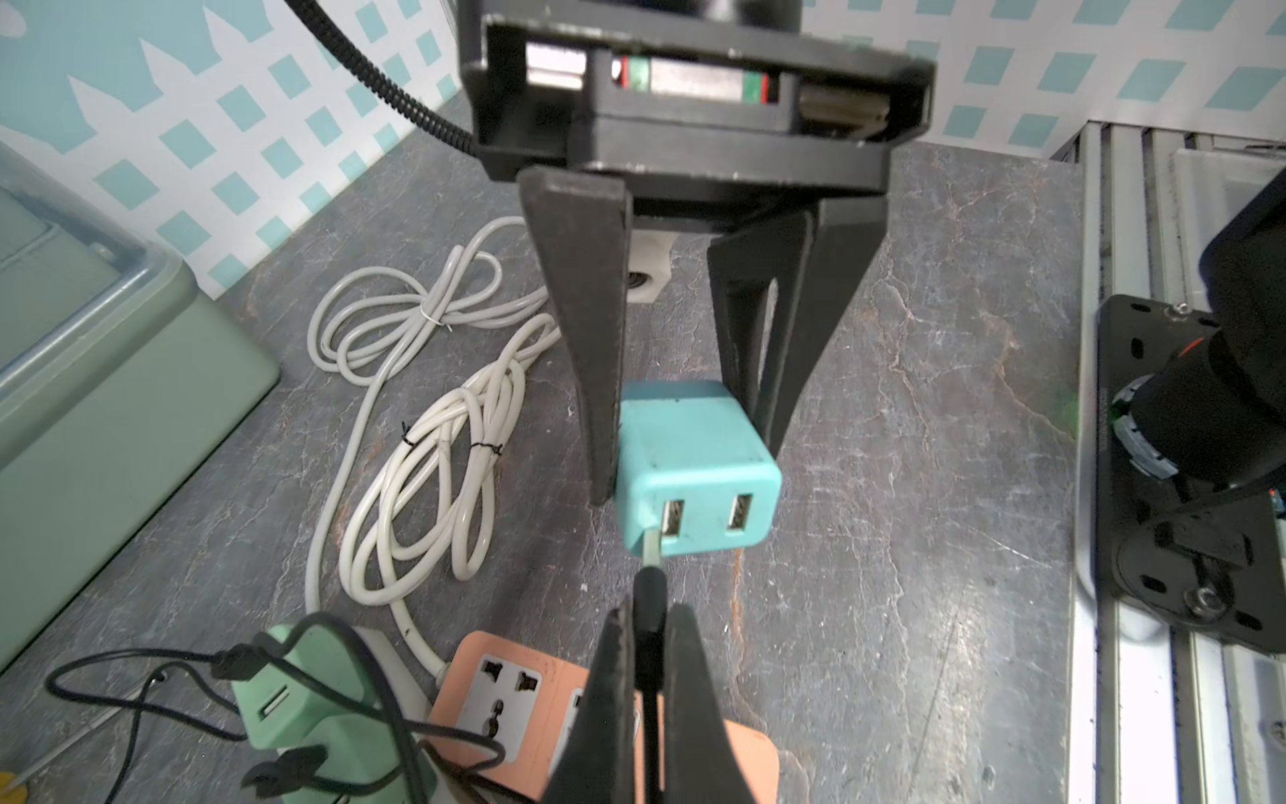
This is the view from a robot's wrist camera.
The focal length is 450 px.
Is the breadth of the teal charging adapter at (697, 474) smaller than 7.3 centimeters?

Yes.

What is the depth value of the black USB plug at (652, 592)? Report lengths in centimetres.

The black USB plug at (652, 592) is at a depth of 9.3 centimeters.

